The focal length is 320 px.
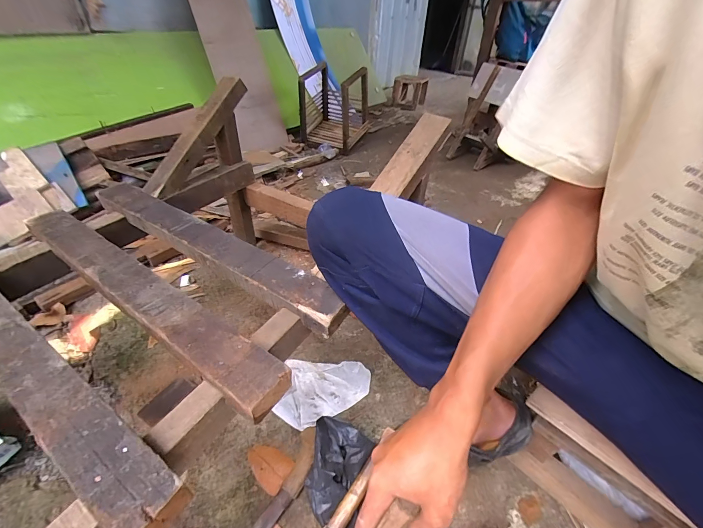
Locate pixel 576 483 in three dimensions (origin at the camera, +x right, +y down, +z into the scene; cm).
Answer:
(38.3, 37.4, 54.9)

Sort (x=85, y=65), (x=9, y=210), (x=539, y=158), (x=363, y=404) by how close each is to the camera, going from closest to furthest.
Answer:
(x=539, y=158) < (x=363, y=404) < (x=9, y=210) < (x=85, y=65)

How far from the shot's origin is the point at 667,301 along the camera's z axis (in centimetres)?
22.5

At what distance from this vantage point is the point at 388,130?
2.27 meters

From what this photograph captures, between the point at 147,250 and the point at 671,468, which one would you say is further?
the point at 147,250

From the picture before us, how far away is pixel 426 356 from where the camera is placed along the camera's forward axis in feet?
1.47

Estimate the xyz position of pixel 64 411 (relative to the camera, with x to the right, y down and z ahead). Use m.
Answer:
(-0.304, 0.156, 0.342)

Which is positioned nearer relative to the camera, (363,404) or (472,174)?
(363,404)

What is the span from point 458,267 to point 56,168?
1265 millimetres

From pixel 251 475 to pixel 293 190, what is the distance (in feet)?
3.61

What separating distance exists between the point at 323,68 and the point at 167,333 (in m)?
1.82

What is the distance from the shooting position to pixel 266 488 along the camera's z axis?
1.866 feet

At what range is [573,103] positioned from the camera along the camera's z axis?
24.8 cm

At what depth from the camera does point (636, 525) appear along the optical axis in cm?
50.3

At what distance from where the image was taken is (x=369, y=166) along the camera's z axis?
1.72 m

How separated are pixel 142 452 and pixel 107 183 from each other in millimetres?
1111

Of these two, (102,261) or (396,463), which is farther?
(102,261)

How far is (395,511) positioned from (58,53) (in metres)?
1.63

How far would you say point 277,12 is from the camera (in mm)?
1660

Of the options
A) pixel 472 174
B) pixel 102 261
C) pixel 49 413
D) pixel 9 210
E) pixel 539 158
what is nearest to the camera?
pixel 539 158

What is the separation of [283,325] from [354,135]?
164.7 cm

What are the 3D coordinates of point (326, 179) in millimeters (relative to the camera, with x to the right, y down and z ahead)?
(-116, -400, 1527)

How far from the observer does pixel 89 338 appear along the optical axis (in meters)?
0.80
